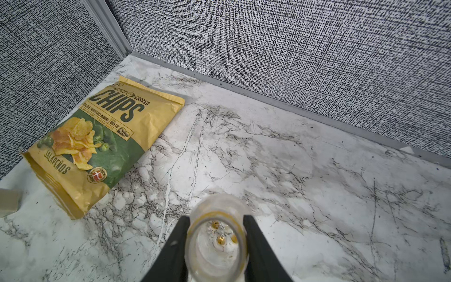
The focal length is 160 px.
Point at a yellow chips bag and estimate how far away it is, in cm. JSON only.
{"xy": [85, 155], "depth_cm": 28.4}
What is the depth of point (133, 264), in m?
0.27
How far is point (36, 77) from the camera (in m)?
0.41
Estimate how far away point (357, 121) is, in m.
0.35
